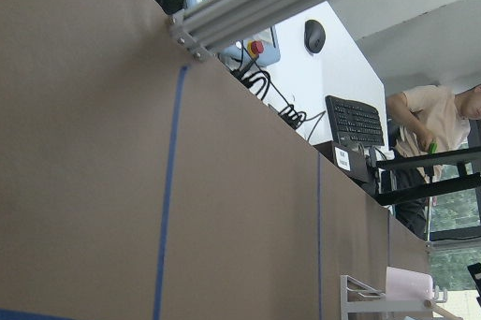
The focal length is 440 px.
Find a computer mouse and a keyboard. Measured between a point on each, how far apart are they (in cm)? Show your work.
Computer mouse: at (313, 28), depth: about 120.7 cm
Keyboard: at (355, 123), depth: about 136.5 cm
Gap across the image: about 28.1 cm
Depth gap = 136.5 - 120.7 = 15.8 cm
Distance = sqrt(gap across the image^2 + depth gap^2) = sqrt(28.1^2 + 15.8^2) = 32.2 cm
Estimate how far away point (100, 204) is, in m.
0.445
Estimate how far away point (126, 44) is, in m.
0.511
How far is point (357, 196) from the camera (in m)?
1.041
